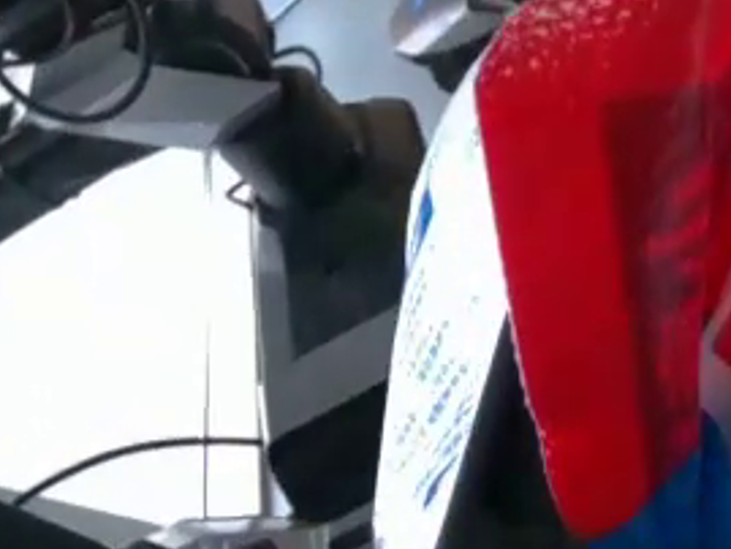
**Estimate depth: the spot at pixel (x=248, y=47). I need it in centimeters. No need to be exact.**
56

**The spot at pixel (x=395, y=237) is how far from the camera (centimeters)? No need to be exact.**
58

**what depth is the spot at pixel (x=39, y=50) at
I need it in centimeters. No need to be exact.**
54

